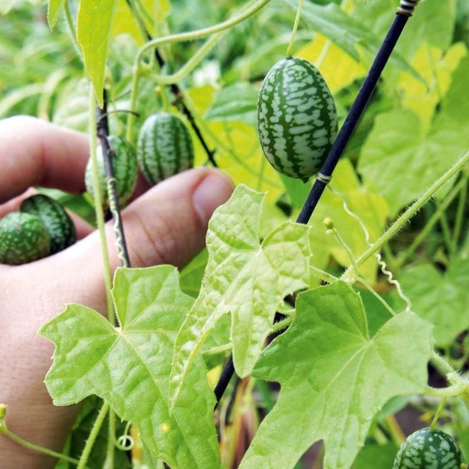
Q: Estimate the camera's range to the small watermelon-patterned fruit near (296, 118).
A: About 8.2 in
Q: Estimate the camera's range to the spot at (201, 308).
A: About 7.7 in
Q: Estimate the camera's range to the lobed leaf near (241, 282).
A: About 7.8 in
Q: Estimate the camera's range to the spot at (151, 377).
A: About 8.8 in
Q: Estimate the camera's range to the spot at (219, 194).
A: About 11.8 in
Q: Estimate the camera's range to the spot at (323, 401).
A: About 7.9 in
